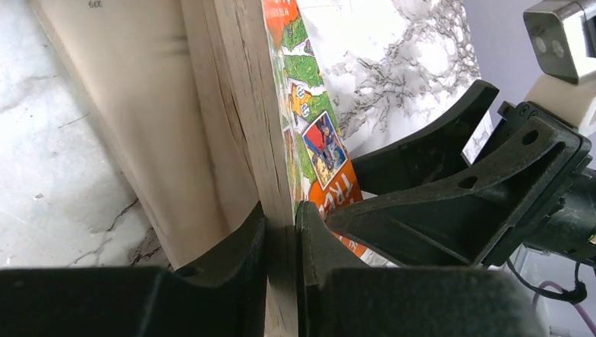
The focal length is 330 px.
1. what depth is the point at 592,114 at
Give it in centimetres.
15.6 centimetres
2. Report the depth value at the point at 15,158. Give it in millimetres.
129 millimetres
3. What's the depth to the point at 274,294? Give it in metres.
0.127 metres
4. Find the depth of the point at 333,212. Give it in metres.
0.188 metres
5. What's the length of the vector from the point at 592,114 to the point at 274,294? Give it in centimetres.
17.2 centimetres
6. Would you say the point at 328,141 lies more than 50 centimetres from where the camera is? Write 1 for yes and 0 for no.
0
